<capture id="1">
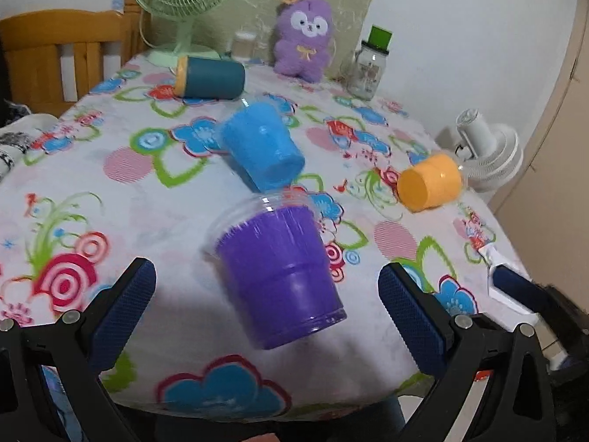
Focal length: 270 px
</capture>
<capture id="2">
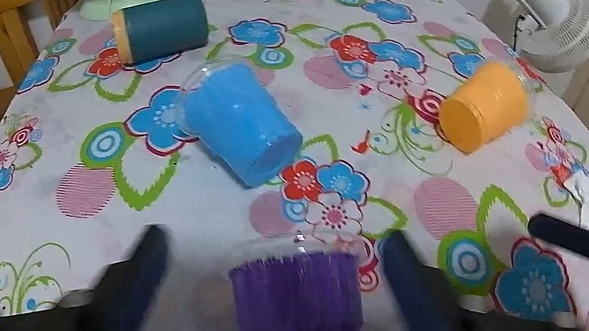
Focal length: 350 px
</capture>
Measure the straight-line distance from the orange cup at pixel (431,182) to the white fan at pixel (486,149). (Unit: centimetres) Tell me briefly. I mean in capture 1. approx 65.7 cm
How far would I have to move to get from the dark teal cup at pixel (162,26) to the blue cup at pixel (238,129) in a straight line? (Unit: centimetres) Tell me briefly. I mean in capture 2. roughly 20.3 cm
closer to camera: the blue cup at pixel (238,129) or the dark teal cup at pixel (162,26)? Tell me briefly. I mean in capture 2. The nearer one is the blue cup.
